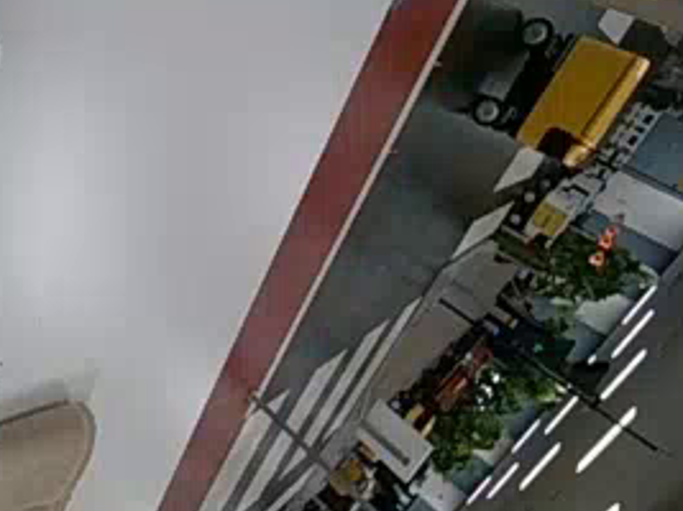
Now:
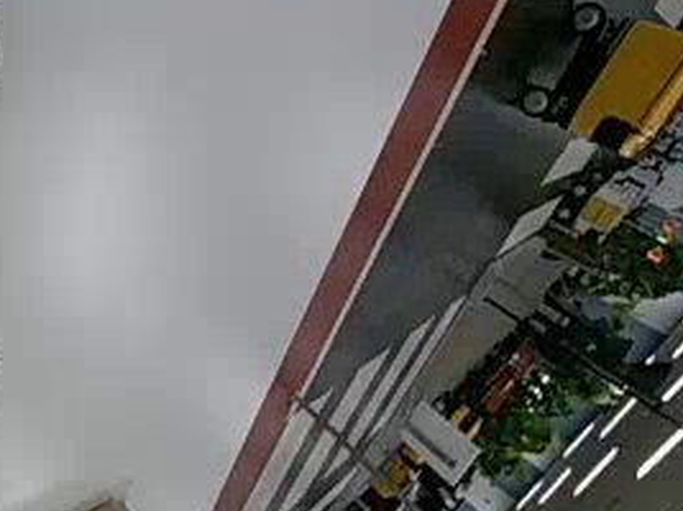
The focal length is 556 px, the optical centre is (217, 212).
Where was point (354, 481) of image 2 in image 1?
[310, 480]
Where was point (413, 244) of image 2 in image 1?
[369, 247]
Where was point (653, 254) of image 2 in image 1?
[595, 258]
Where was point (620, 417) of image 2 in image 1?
[563, 414]
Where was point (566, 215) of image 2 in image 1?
[517, 221]
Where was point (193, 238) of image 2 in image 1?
[124, 251]
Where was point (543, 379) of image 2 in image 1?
[494, 378]
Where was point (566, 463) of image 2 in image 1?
[514, 459]
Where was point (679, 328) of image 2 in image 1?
[618, 329]
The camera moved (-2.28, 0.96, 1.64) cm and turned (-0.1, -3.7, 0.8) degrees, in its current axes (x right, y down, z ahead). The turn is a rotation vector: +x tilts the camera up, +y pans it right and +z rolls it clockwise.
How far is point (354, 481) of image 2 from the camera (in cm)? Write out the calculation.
Same point in image 1: (310, 480)
Lens distortion: small
Without the rotation = (310, 480) rotated by (0.1, 3.7, -0.8) degrees = (351, 481)
Disparity in x = 351 - 354 = -3 px, too small to triangulate
Depth by eye ≈ 646.3 cm
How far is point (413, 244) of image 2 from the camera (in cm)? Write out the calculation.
Same point in image 1: (369, 247)
Lens distortion: small
Without the rotation = (369, 247) rotated by (0.1, 3.7, -0.8) degrees = (409, 244)
Disparity in x = 409 - 413 = -4 px, too small to triangulate
Depth by eye ≈ 359.5 cm
